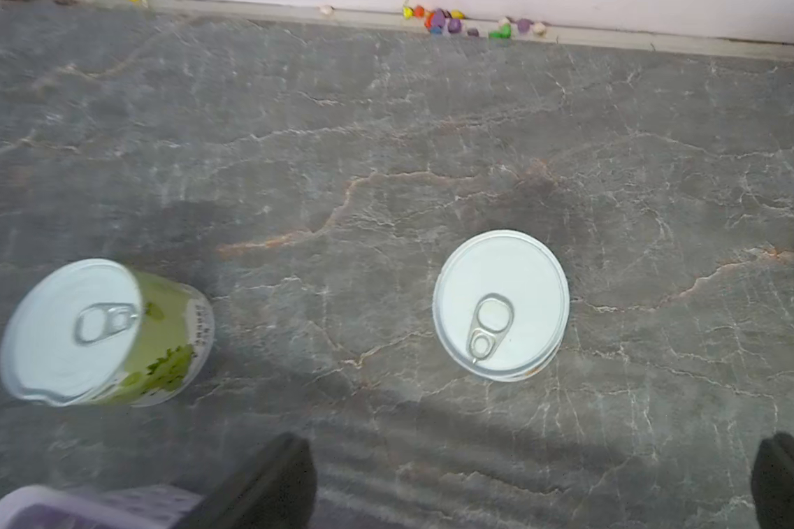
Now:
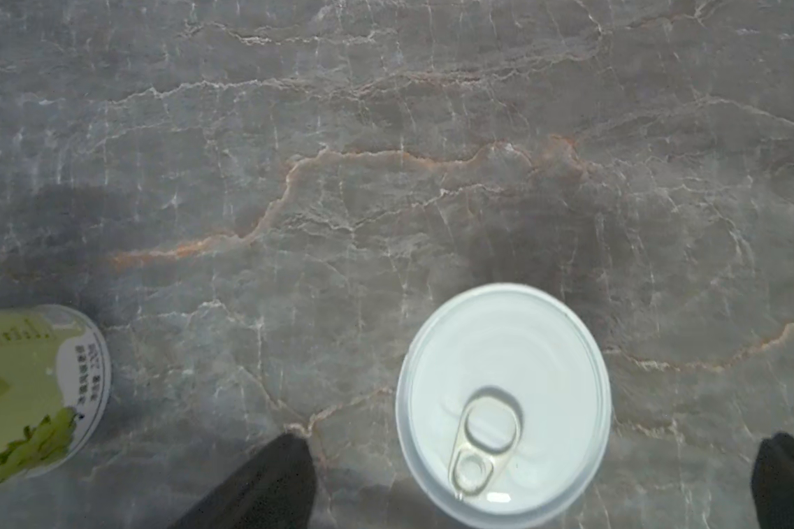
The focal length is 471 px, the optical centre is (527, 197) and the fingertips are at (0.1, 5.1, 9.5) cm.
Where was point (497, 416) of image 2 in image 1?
[497, 311]
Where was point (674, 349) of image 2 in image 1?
[619, 297]
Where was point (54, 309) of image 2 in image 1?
[176, 284]
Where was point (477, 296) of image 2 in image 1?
[483, 240]
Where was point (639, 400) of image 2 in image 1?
[597, 333]
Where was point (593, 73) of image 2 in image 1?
[559, 118]
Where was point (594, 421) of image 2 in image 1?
[558, 310]
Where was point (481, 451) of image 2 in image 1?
[487, 332]
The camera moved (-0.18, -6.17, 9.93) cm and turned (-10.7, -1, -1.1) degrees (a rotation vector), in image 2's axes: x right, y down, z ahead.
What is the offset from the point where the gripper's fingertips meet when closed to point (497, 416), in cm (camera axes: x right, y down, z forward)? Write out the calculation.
Same point in image 1: (497, 311)
Lens distortion: small
Corrected for the turn = (497, 311) rotated by (10.7, 1, 1.1) degrees = (505, 220)
Disparity in y = 220 - 416 = -196 px
Pixels from centre = 220 - 197 = 23 px
Depth = (focal length * move down - pixels from centre * move ahead) / disparity = (471 * (-6.17) - 23 * 9.93) / (-196) = (-2906.07 - 228.39) / (-196) = -3134.46 / (-196) = 16.0 cm
Right of the camera ~ -1.0 cm
Down from the camera ~ 7.0 cm
From the fingertips = (right, down, depth) - fingertips = (-1.0, 7.0, 16.0) - (0.1, 5.1, 9.5) = (-1.1, 1.9, 6.5) cm
Would the fingertips close on that exact spot? no
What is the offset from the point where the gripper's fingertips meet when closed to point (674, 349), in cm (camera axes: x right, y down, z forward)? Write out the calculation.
Same point in image 1: (619, 297)
Lens distortion: small
Corrected for the turn = (619, 297) rotated by (10.7, 1, 1.1) degrees = (624, 210)
Disparity in y = 210 - 349 = -139 px
Pixels from centre = 210 - 197 = 13 px
Depth = (focal length * move down - pixels from centre * move ahead) / disparity = (471 * (-6.17) - 13 * 9.93) / (-139) = (-2906.07 - 129.09) / (-139) = -3035.16 / (-139) = 21.8 cm
Right of the camera ~ 6.8 cm
Down from the camera ~ 6.6 cm
From the fingertips = (right, down, depth) - fingertips = (6.8, 6.6, 21.8) - (0.1, 5.1, 9.5) = (6.7, 1.5, 12.3) cm
Would the fingertips close on that exact spot? no
